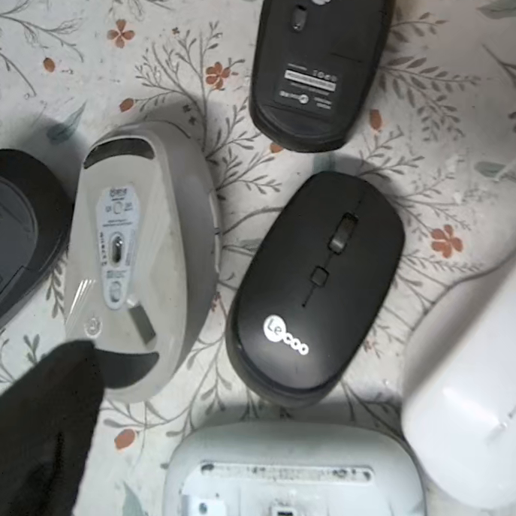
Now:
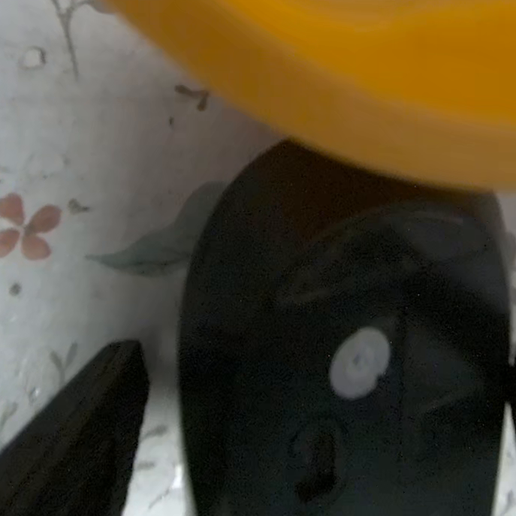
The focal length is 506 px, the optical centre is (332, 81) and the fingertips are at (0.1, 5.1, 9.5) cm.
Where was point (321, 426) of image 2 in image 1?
[304, 8]
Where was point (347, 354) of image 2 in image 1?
out of view
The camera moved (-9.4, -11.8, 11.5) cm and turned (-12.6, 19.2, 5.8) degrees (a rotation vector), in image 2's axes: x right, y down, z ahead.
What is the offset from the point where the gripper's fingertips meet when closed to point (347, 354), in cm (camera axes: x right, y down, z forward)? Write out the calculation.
Same point in image 1: out of view, so can't triangulate
Estimated depth ≈ 8.0 cm
Right of the camera ≈ 0.2 cm
Down from the camera ≈ 4.0 cm
Offset = (right, down, depth) − fingertips = (0.2, 4.0, 8.0) − (0.1, 5.1, 9.5) = (0.1, -1.1, -1.5) cm
Between the fingers? maybe
